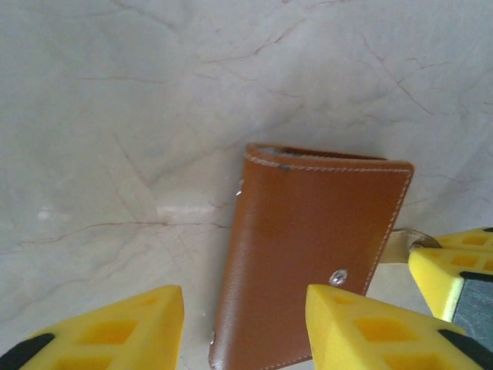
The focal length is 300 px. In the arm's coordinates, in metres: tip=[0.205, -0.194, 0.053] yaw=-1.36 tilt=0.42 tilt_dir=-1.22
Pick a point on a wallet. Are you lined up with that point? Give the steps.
Wallet: pixel (309, 255)
Going straight down, the gripper lands at: (206, 238)
Gap right in the image ~ 0.037 m
Gap up in the image ~ -0.006 m
Image right, in the arm's axes = (cos(yaw), sin(yaw)) = (cos(-1.36), sin(-1.36)) = (0.209, -0.978)
Image up, in the arm's axes = (-sin(yaw), cos(yaw)) = (0.978, 0.209)
Move = gap right * image right + gap up * image up = 0.037 * (0.209, -0.978) + (-0.006) * (0.978, 0.209) = (0.002, -0.037) m
New position = tip + move = (0.205, -0.194) + (0.002, -0.037) = (0.207, -0.231) m
Distance to move = sqrt(0.002**2 + (-0.037)**2) = 0.037 m
Lined up (within 0.02 m)? 0.037 >= 0.02, so no
